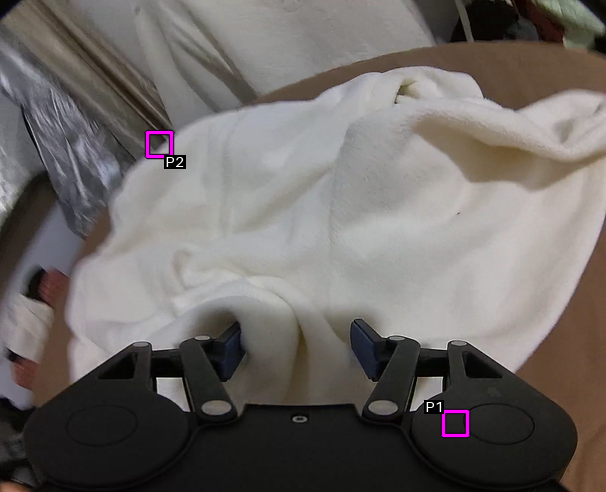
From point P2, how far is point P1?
About 1335 mm
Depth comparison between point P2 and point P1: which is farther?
Point P2
